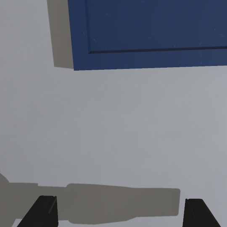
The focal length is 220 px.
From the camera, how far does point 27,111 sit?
4.76 inches

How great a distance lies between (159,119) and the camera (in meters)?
0.12

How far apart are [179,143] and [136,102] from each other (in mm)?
33

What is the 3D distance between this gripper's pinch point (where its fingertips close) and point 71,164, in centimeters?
3.8

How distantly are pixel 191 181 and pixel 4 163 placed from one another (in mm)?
109

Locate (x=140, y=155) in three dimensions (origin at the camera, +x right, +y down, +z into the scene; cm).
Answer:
(1.5, 2.4, 12.2)

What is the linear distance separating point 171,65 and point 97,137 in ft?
0.18

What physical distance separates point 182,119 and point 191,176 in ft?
0.11

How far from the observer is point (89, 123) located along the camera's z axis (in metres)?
0.12

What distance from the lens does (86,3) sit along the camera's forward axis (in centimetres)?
10.0

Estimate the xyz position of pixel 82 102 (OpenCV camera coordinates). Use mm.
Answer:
(-16, -6, 117)

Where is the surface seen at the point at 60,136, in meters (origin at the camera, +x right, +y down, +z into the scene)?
(-0.029, 0.013, 0.123)

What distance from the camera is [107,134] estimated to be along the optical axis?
0.12 meters

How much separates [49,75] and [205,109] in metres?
0.08

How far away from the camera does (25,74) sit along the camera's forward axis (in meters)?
0.12

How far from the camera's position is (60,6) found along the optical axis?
4.18 inches

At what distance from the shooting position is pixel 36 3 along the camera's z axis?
0.11 m

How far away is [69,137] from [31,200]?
0.05 metres

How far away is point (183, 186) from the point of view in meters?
0.12
